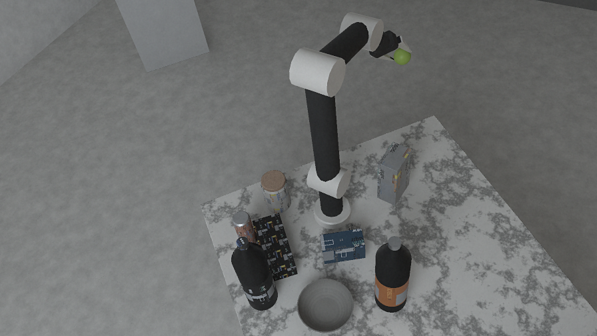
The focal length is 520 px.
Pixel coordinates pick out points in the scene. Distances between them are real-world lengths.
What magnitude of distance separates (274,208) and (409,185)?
0.45 metres

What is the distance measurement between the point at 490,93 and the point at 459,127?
0.30m

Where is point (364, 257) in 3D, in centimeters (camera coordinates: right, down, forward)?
(19.7, 26.4, 153.2)

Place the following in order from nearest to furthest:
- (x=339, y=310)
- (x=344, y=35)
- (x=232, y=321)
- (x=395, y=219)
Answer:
(x=344, y=35) → (x=339, y=310) → (x=395, y=219) → (x=232, y=321)

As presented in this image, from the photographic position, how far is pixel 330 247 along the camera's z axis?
1489 millimetres

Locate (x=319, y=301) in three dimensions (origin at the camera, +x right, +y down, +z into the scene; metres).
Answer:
(0.060, 0.379, 1.464)

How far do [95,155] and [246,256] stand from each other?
1.79 meters

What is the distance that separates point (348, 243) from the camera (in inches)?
58.64

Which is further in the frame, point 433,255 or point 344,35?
point 433,255

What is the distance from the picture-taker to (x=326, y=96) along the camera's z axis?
3.942 ft

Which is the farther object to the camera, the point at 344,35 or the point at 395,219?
the point at 395,219

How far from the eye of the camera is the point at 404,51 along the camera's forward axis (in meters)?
1.68

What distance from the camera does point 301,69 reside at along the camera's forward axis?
115.2 centimetres

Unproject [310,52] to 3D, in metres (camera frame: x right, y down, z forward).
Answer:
(0.026, -0.260, 1.160)

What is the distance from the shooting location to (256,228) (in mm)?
1583

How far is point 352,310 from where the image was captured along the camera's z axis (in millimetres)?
1398

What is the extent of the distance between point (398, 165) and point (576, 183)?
1.26 m

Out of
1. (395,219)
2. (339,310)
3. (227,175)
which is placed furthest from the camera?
(227,175)

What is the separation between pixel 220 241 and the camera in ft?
5.34

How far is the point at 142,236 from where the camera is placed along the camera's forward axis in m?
2.40

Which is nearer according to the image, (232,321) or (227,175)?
(232,321)

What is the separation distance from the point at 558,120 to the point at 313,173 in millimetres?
1681

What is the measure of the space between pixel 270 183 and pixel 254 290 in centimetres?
35.2
